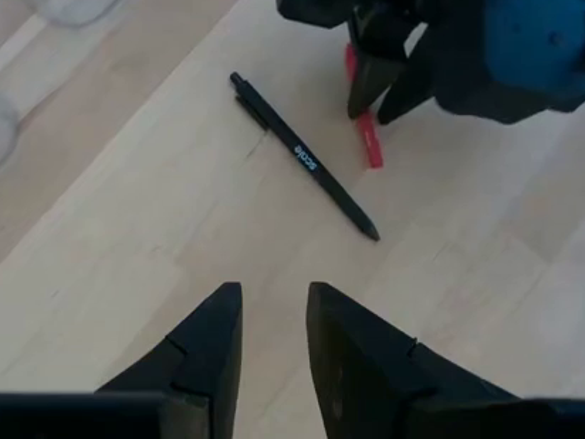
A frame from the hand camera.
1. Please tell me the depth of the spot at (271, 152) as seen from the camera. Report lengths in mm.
310
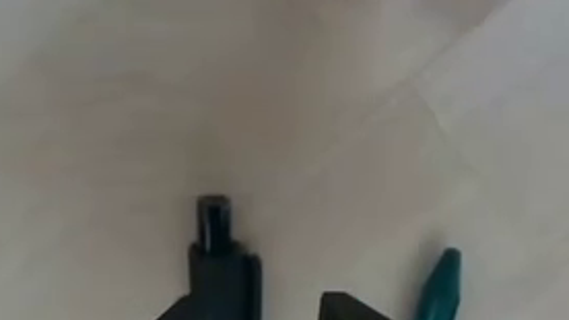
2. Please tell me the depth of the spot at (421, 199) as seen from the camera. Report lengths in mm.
135
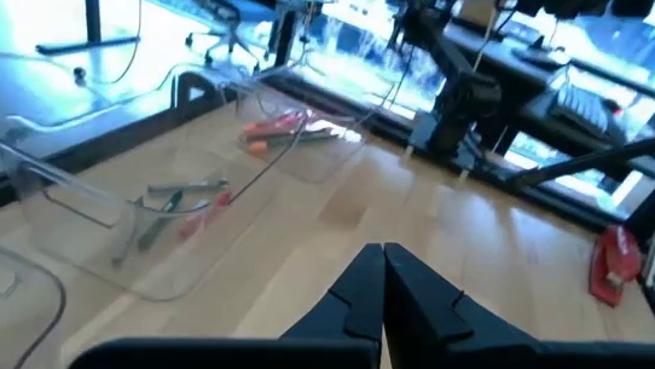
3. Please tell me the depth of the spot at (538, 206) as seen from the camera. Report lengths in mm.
690
